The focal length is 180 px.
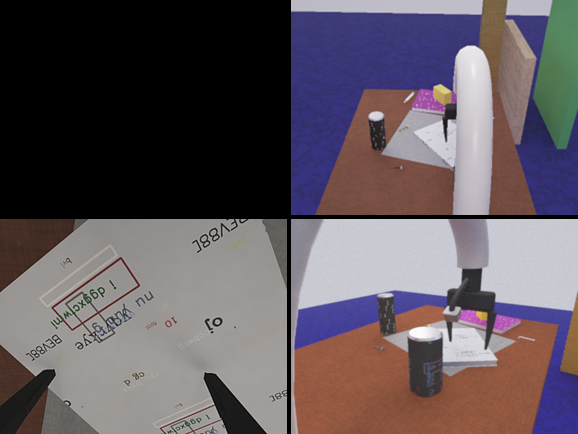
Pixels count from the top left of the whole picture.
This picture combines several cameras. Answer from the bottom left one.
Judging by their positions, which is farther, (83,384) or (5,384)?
(5,384)

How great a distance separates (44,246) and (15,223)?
0.018 metres

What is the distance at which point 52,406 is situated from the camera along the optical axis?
0.157 metres

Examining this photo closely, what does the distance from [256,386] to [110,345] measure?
10.3cm

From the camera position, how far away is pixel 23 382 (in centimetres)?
14.7

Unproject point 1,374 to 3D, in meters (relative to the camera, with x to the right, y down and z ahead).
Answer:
(-0.112, 0.038, 0.144)

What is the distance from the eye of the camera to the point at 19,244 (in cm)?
10.5

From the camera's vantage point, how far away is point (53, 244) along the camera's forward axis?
105 millimetres

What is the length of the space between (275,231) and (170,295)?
0.068m

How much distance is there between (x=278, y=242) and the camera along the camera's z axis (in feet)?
0.338

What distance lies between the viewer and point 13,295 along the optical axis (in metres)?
0.101

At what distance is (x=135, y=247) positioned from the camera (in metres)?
0.090

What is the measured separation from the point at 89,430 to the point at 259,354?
15.7 centimetres

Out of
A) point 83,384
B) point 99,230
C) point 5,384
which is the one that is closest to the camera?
point 99,230

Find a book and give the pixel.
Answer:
[155, 323]

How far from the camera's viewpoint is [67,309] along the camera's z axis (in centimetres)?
10.4

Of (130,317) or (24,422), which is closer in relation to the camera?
(130,317)

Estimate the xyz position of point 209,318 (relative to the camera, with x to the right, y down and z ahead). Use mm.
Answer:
(38, -5, 105)
